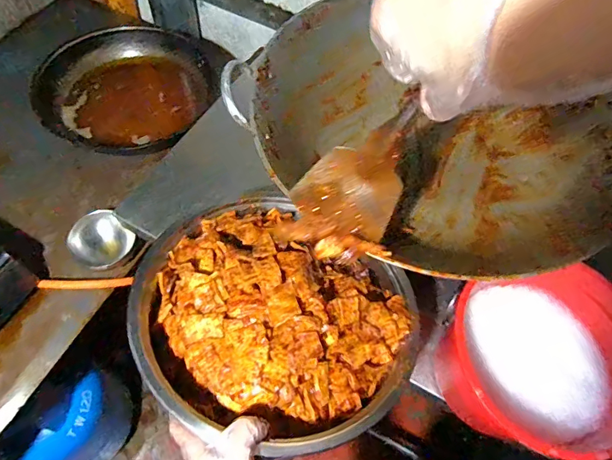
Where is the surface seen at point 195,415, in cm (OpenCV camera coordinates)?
(-10.1, 17.1, 39.6)

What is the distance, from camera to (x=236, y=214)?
0.572m

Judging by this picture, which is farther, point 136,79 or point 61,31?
point 61,31

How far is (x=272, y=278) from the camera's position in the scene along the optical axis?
44.8cm

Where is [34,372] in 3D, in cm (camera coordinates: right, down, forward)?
(-43.1, 22.7, 68.3)

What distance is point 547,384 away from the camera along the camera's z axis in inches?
20.52

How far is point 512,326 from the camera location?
1.831 feet

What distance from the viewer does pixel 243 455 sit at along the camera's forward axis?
36.6 centimetres

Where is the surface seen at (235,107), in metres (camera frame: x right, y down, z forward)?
(-0.082, -0.142, 0.504)

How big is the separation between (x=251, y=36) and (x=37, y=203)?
65.5 centimetres

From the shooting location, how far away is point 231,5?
3.555 ft

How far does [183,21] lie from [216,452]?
1.082 metres

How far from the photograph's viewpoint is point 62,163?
86.5 centimetres

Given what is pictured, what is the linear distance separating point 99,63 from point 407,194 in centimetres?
75.0

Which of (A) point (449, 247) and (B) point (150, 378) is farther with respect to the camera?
(A) point (449, 247)

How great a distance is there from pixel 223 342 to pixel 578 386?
42.4 centimetres

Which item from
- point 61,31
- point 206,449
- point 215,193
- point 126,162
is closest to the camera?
point 206,449

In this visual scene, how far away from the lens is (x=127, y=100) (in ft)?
3.048

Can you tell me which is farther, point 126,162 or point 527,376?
point 126,162

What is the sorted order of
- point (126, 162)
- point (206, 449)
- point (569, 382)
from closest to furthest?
point (206, 449)
point (569, 382)
point (126, 162)

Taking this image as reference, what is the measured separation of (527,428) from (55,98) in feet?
3.342

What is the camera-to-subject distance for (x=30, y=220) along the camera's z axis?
2.623 feet

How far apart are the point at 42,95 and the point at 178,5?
0.418m
